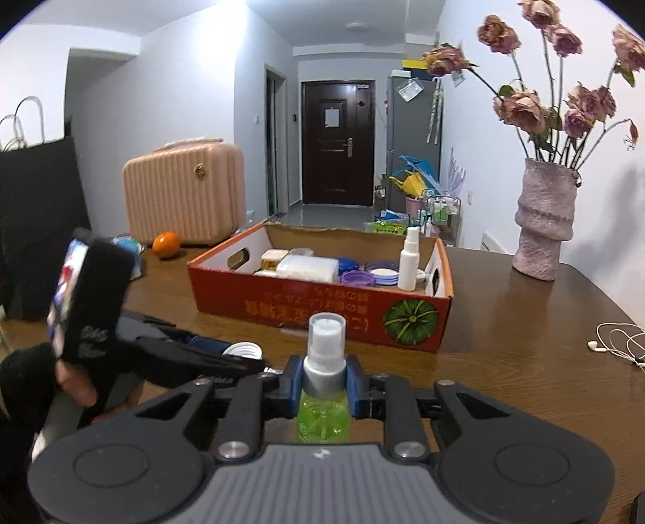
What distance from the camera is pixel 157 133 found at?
2.62 metres

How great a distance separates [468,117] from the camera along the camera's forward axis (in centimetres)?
165.7

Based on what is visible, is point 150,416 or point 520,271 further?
point 520,271

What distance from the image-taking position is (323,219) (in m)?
4.03

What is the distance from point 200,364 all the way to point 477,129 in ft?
6.49

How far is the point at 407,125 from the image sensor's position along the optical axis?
2.63 metres

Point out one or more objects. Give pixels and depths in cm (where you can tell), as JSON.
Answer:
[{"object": "red-orange cardboard box", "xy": [318, 306]}, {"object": "white spray bottle", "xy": [408, 259], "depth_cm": 43.5}, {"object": "brown wooden table", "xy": [523, 362], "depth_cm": 29.4}, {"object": "small translucent green spray bottle", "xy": [324, 407], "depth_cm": 13.3}, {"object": "clear rectangular plastic container", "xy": [307, 268]}]

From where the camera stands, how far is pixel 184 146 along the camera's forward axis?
1.946 feet

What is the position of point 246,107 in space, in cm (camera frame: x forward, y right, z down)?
(266.6, -81.0, -190.7)

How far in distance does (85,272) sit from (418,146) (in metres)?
3.16

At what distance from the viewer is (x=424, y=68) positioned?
2.37m

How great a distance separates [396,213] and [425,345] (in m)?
2.82

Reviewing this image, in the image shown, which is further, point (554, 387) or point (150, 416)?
point (554, 387)

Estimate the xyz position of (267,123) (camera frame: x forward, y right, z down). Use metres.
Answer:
(3.423, -0.728, -2.155)

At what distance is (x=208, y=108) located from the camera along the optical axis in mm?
2437

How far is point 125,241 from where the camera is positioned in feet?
1.83

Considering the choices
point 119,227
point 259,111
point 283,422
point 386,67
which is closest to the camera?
point 283,422

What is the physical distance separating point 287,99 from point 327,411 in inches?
182.28
